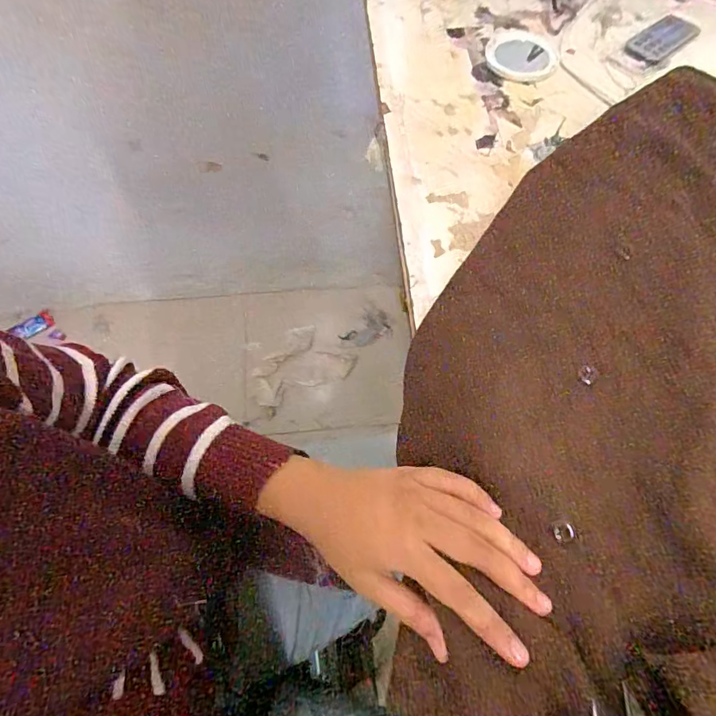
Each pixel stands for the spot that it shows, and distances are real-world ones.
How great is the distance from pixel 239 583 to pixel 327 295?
863mm

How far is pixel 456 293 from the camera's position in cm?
34.3

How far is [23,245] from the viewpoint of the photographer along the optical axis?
3.370 ft

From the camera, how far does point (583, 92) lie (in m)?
0.442

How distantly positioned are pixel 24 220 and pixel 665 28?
1.168 m

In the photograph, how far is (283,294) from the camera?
118.0 cm

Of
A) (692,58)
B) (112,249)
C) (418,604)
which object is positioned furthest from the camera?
(112,249)

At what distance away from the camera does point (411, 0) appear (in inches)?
19.82

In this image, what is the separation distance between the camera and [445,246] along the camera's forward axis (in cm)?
37.0

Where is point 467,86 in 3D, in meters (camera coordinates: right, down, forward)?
(0.109, -0.272, 0.446)

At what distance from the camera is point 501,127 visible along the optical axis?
42.2cm

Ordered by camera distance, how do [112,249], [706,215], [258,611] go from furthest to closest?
1. [112,249]
2. [258,611]
3. [706,215]

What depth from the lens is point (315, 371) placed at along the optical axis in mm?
1130

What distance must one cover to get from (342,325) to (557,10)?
78.0 centimetres

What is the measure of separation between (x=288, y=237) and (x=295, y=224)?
0.045 metres

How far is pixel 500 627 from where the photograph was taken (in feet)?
0.799

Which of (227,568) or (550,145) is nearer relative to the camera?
(227,568)

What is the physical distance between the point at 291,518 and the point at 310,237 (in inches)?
33.83

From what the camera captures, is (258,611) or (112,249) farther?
(112,249)

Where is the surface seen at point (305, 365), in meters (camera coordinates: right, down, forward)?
(-0.129, 0.016, 1.135)

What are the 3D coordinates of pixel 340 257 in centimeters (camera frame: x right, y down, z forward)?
(-4.4, -24.8, 110.9)

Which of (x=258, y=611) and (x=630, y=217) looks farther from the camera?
(x=258, y=611)

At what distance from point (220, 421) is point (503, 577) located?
211 millimetres
